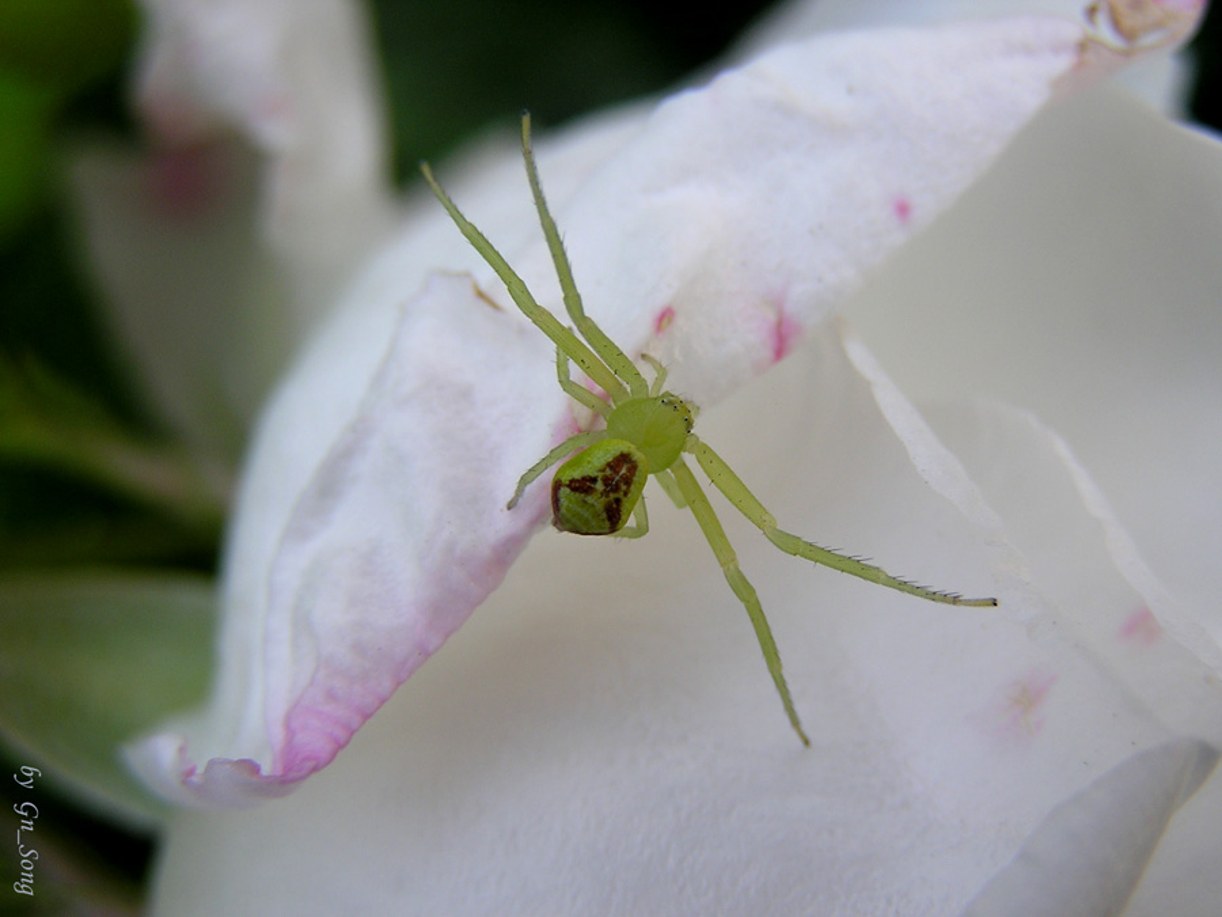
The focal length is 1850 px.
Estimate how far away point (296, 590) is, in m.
0.048
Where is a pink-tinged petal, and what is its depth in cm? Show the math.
Pixel: (497, 405)
Opposite edges: (144, 751), (1033, 18)
Span in pixels = sqrt((1033 - 144)^2 + (751 - 18)^2) = 1152 px
True span ≈ 3.0 cm
Depth = focal length * true span / span in pixels = 1850 * 3.0 / 1152 = 4.8 cm
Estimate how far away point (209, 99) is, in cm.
6.5
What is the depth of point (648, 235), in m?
0.048
